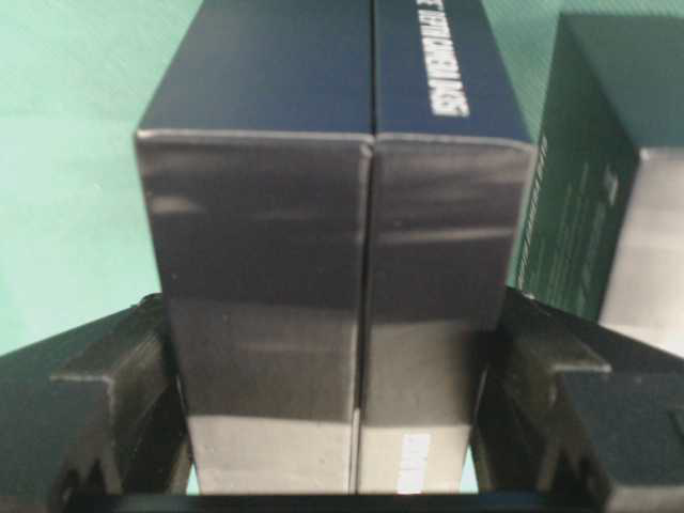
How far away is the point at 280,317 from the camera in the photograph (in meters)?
0.11

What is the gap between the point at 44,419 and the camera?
8.2 centimetres

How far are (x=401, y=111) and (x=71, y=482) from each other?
0.06 metres

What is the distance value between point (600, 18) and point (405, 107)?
0.11 meters

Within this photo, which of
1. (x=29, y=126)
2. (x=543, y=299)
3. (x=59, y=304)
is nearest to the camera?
(x=543, y=299)

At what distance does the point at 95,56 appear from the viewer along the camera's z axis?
0.688 feet

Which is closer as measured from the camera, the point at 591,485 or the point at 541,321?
the point at 591,485

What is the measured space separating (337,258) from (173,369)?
0.04 meters

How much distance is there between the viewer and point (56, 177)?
0.775 feet

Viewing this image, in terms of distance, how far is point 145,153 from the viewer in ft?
0.29

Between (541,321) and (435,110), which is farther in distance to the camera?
(541,321)

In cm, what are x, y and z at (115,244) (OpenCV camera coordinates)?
(-7.9, -0.8, 24.8)

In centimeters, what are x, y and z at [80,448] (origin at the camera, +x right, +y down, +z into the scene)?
(-3.2, 2.3, 8.7)

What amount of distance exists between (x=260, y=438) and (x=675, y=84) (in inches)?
4.13

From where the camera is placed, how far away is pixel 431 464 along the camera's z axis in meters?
0.13

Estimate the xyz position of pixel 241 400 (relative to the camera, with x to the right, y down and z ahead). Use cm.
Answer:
(-1.7, 2.3, 11.9)

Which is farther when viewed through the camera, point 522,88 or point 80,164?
point 80,164

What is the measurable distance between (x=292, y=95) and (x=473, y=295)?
1.58 inches

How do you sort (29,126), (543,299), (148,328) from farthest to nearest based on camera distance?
(29,126) > (543,299) > (148,328)

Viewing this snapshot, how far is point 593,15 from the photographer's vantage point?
181mm

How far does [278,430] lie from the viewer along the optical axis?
12.3 centimetres

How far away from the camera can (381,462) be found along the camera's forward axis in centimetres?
12.8
